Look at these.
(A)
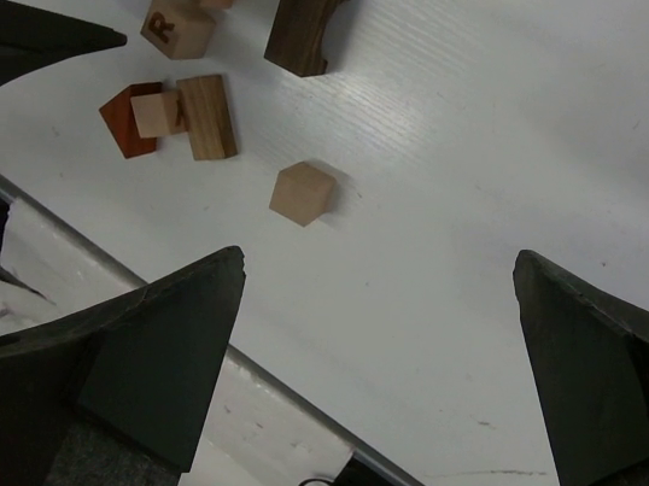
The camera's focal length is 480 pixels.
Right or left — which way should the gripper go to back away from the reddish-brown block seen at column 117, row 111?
right
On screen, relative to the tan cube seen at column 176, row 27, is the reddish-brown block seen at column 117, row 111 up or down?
down
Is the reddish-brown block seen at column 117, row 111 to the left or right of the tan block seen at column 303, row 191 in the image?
left
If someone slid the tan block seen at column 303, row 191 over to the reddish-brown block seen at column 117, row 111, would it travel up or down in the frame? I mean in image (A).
up
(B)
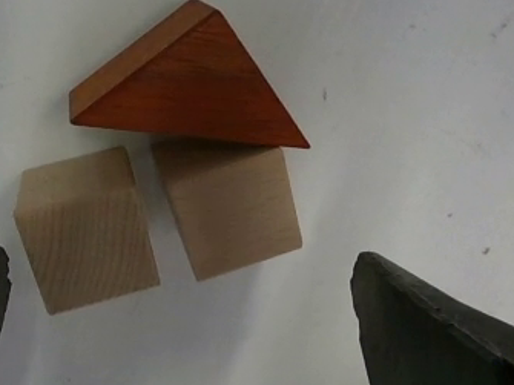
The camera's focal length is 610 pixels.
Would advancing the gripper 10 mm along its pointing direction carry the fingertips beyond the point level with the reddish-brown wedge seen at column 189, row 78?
no
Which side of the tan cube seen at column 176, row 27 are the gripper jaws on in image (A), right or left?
right
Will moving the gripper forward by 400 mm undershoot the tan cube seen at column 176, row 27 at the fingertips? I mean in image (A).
no
